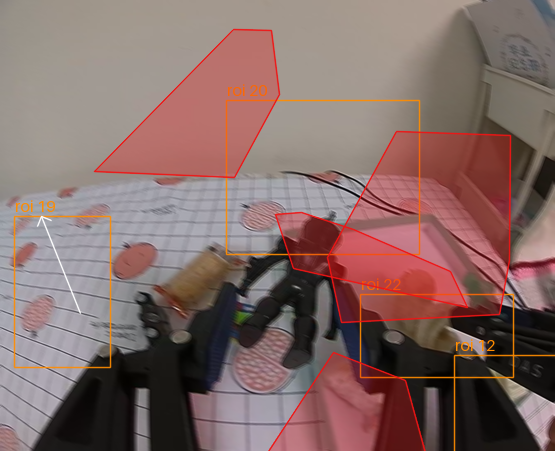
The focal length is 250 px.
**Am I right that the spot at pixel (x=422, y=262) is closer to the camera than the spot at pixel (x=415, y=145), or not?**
yes

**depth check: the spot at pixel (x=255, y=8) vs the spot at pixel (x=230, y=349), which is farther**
I think the spot at pixel (x=255, y=8).

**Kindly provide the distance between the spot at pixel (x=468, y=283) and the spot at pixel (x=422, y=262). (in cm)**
It comes to 13.2 centimetres.

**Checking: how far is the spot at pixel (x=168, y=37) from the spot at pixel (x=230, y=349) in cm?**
It's about 49.5 centimetres.

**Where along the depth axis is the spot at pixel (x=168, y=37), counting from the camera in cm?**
Its depth is about 33.3 centimetres.

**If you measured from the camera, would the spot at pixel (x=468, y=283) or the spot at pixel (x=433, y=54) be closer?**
the spot at pixel (x=468, y=283)

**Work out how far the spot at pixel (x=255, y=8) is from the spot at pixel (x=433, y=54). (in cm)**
Around 34.5 centimetres.

